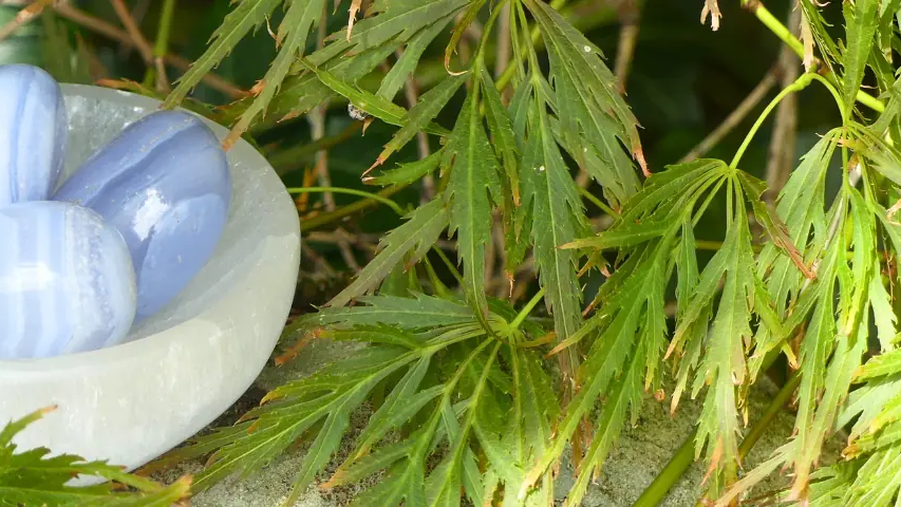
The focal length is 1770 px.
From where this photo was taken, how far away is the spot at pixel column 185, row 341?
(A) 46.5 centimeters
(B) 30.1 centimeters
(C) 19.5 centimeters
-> (B) 30.1 centimeters
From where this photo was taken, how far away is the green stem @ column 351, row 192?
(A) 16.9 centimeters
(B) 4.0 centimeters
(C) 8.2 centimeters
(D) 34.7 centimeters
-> (D) 34.7 centimeters
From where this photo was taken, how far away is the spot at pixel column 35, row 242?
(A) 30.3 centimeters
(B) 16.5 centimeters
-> (A) 30.3 centimeters
